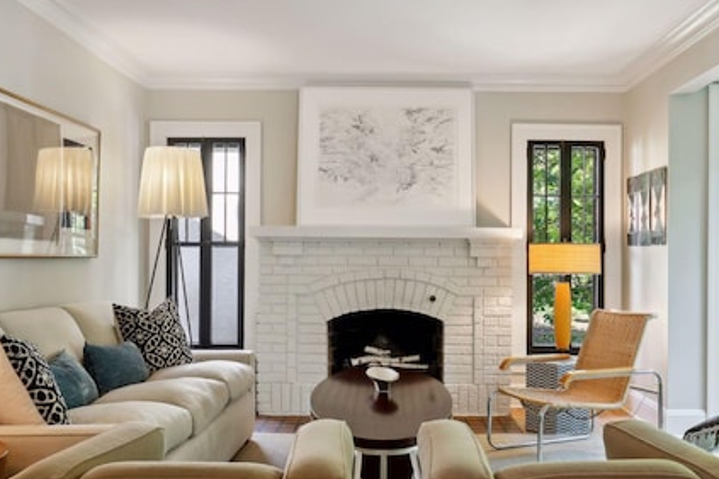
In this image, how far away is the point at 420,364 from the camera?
5709 millimetres

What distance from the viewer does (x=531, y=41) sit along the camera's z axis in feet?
15.5

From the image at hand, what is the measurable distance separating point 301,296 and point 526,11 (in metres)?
2.73

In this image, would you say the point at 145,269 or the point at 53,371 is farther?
the point at 145,269

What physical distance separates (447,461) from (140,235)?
4.69 m

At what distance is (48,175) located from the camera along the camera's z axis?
161 inches

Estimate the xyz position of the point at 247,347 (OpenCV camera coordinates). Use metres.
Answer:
(-0.92, 0.89, 5.71)

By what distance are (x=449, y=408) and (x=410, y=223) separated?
7.59 feet

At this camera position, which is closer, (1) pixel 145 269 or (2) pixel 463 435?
(2) pixel 463 435

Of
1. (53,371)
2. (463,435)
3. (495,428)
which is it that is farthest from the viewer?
(495,428)

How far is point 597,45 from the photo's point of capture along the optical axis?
4.80 meters

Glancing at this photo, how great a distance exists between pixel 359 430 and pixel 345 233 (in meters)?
2.62

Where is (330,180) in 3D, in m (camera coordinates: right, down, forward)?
(-0.23, -0.47, 5.57)

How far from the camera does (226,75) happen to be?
5713 millimetres

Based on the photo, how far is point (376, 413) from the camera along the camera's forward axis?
10.8 ft

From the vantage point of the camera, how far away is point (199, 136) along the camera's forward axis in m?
5.84

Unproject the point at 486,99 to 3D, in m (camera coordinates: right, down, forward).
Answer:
(1.06, -1.16, 5.72)

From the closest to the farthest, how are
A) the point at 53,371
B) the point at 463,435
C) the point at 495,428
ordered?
the point at 463,435, the point at 53,371, the point at 495,428

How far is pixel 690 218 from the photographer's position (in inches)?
188

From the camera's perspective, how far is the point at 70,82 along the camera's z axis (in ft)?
14.7

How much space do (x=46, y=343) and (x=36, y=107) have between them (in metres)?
1.36

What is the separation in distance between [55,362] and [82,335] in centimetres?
68
